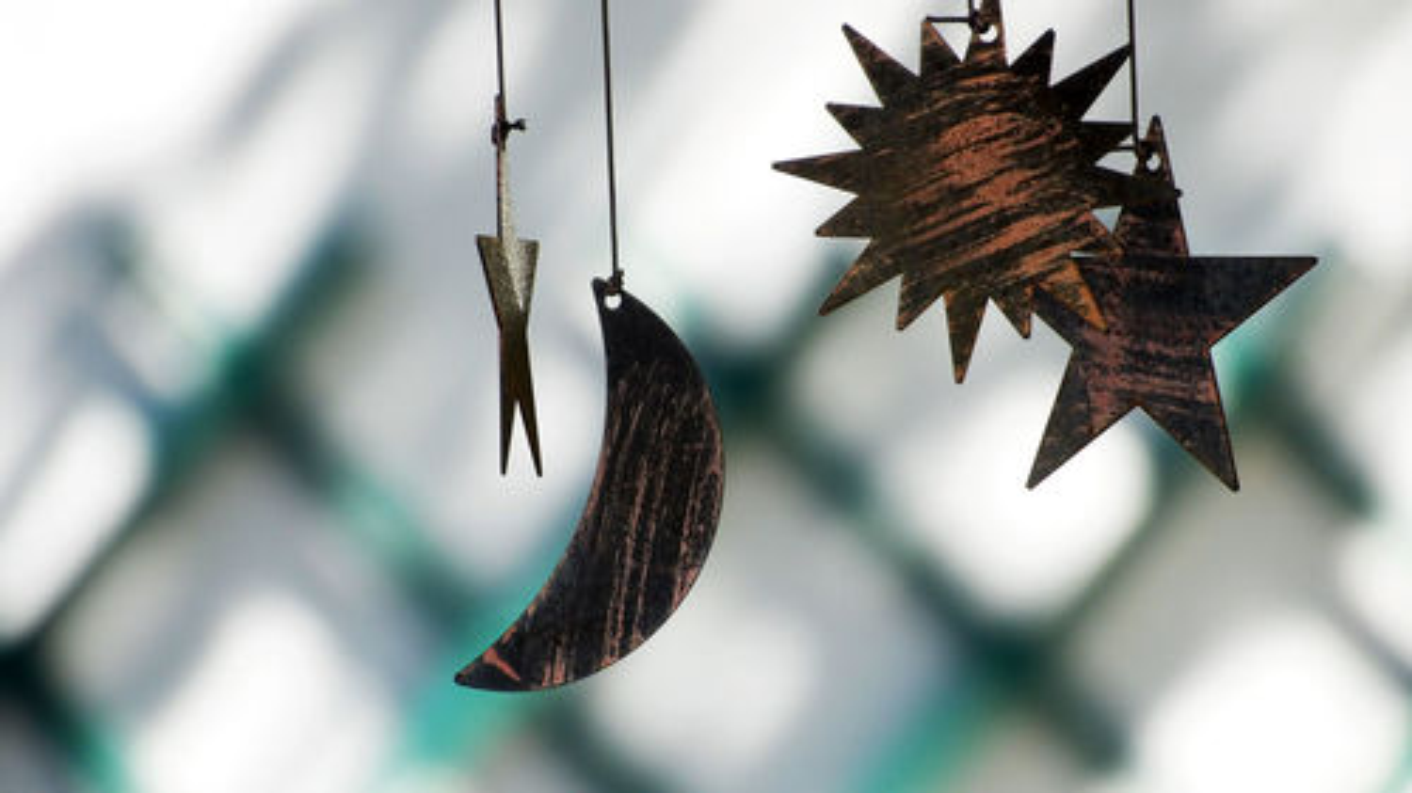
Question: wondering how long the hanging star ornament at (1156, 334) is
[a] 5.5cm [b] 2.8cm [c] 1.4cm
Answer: a

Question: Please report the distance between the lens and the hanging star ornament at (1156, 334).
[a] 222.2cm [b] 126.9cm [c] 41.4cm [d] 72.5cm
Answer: c

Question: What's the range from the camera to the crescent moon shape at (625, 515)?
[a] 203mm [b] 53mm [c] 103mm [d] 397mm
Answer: d

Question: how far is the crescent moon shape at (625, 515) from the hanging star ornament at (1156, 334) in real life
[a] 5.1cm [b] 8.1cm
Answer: b

